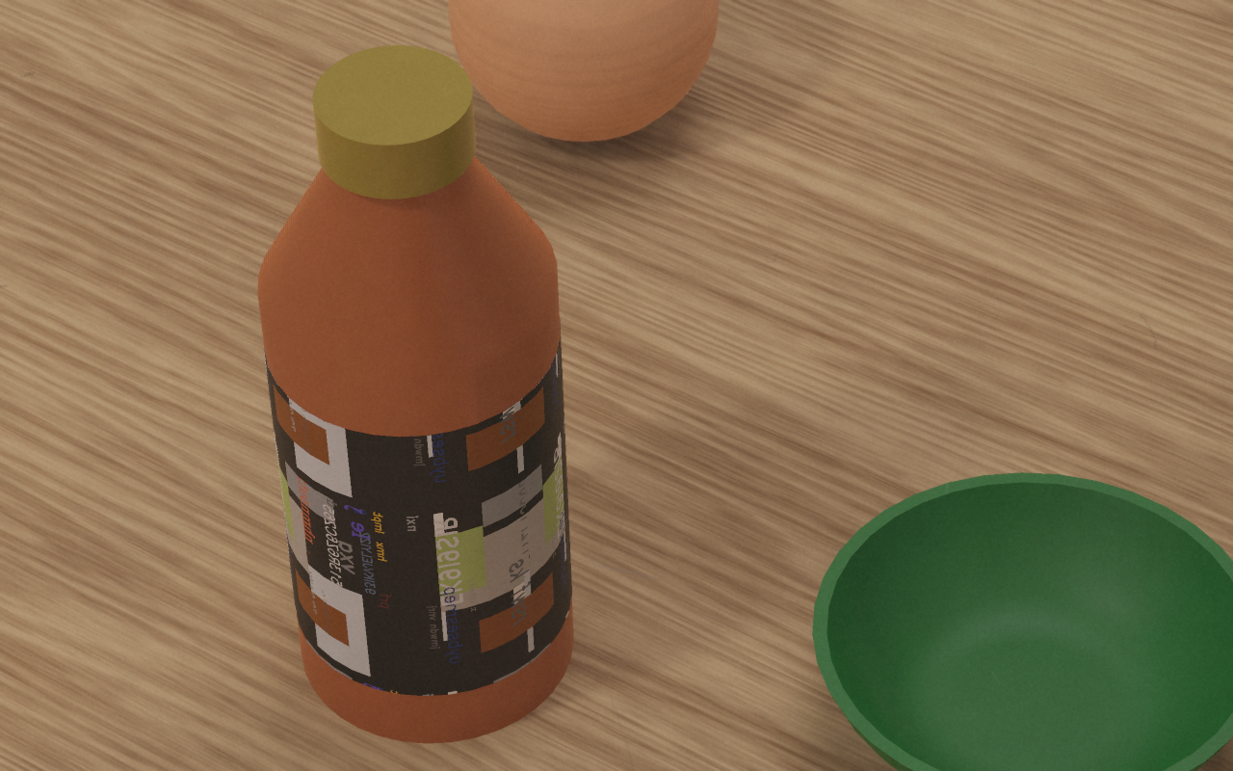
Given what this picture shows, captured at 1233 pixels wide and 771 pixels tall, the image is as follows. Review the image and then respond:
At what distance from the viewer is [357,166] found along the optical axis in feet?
2.176

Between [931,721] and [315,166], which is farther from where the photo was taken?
[315,166]

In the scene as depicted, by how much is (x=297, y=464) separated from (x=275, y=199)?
183 mm

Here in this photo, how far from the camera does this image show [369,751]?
74.9 cm

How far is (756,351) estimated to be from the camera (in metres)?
0.837

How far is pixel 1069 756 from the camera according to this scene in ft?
2.422

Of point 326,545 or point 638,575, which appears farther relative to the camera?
point 638,575

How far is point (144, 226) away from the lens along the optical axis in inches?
34.42

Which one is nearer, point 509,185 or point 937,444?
point 937,444

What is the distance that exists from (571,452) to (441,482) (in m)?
0.117

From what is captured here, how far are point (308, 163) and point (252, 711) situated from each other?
18.2 centimetres

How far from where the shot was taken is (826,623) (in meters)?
0.736

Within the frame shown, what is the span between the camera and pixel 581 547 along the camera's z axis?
0.791 metres

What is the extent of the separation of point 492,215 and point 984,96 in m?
0.254

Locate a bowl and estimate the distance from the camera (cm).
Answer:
(1031, 630), 76.4 cm

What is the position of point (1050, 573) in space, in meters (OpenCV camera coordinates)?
(0.093, 0.041, 0.768)

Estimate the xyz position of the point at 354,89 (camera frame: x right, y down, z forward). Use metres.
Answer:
(-0.049, -0.056, 0.670)

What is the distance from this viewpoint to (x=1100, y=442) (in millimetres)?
812
